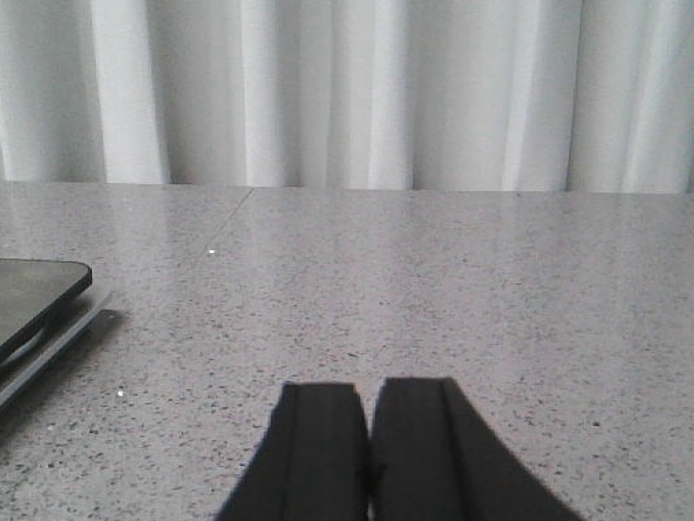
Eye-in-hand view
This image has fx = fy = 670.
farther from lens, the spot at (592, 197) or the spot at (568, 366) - The spot at (592, 197)
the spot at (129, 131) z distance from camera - 715 millimeters
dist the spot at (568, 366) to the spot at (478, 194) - 349 millimeters
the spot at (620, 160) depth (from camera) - 711 millimeters
